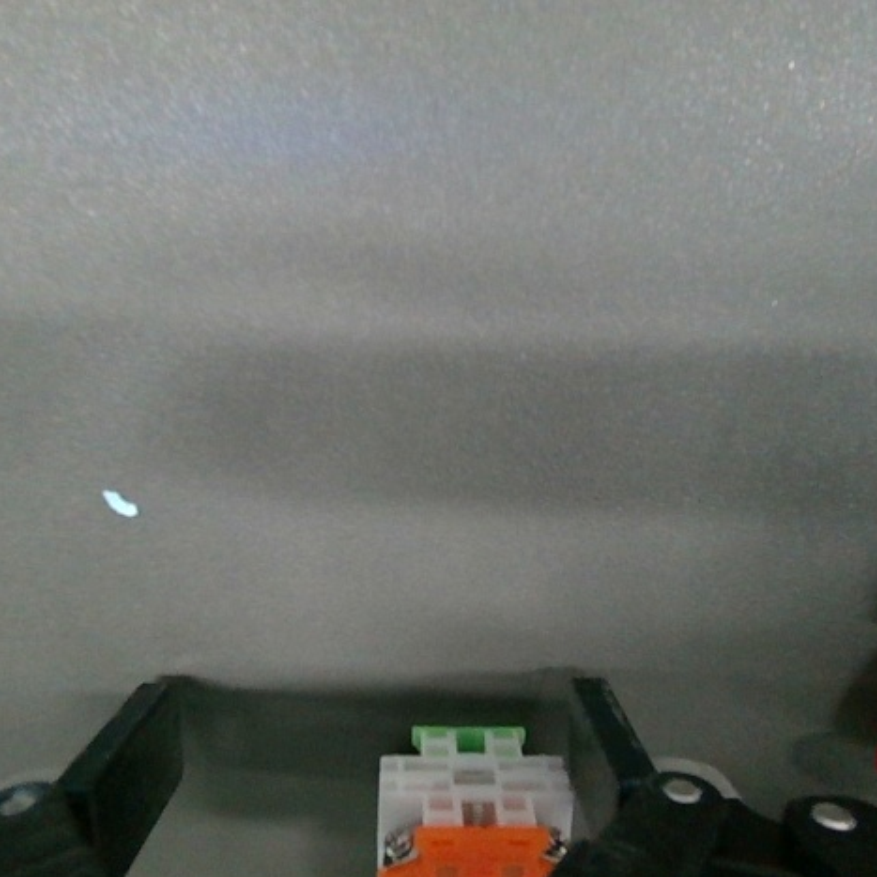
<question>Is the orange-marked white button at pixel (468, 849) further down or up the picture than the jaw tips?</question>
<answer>down</answer>
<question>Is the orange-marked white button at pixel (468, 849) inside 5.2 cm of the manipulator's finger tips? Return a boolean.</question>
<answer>true</answer>
